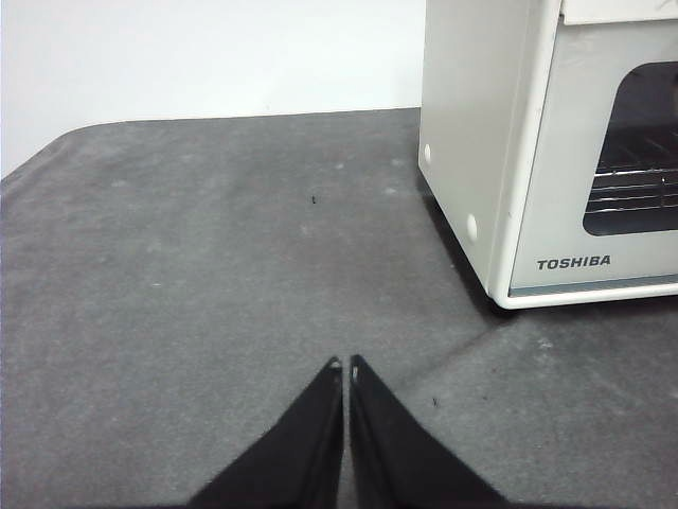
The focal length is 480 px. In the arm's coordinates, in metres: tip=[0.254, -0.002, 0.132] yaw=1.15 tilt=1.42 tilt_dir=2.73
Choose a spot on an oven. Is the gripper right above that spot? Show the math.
Oven: pixel (477, 139)
Going straight down, the gripper lands: below the image
Error right in the image ≈ 0.076 m
Error up in the image ≈ 0.173 m
Image right, in the arm's axes = (cos(yaw), sin(yaw)) = (cos(1.15), sin(1.15)) = (0.408, 0.913)
Image up, in the arm's axes = (-sin(yaw), cos(yaw)) = (-0.913, 0.408)
Move = error right × image right + error up × image up = 0.076 × (0.408, 0.913) + 0.173 × (-0.913, 0.408) = (-0.127, 0.140) m
Goal = tip + move = (0.254, -0.002) + (-0.127, 0.140) = (0.127, 0.138) m
Distance to move = √((-0.127)² + 0.140²) = 0.189 m
Lined up (within 0.02 m)? 0.189 ≥ 0.02, so no
